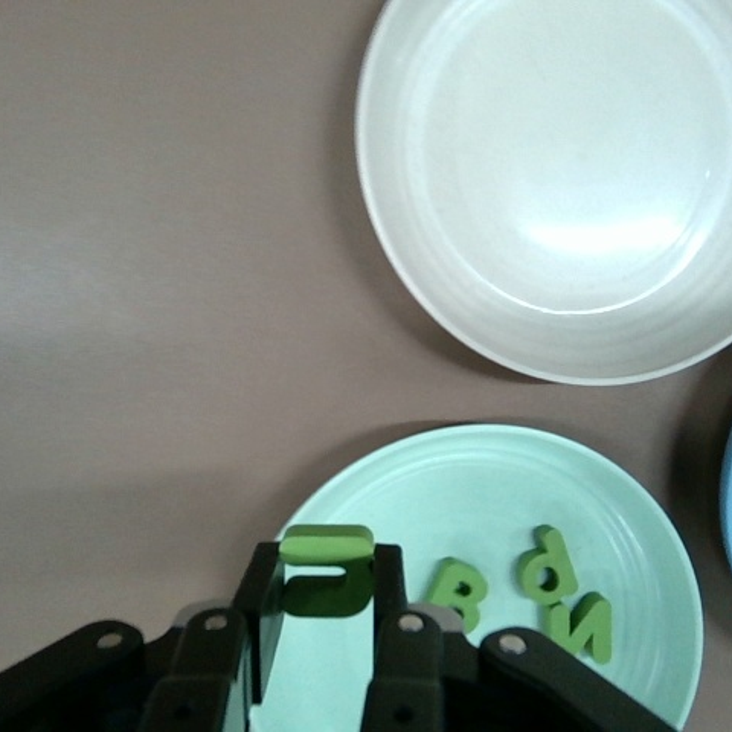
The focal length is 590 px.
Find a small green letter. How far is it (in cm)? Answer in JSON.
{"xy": [548, 578], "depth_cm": 26.9}
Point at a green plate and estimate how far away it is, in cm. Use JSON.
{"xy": [467, 491], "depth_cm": 26.0}
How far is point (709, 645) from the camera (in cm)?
28.7
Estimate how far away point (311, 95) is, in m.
0.249
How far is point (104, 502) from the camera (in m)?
0.259
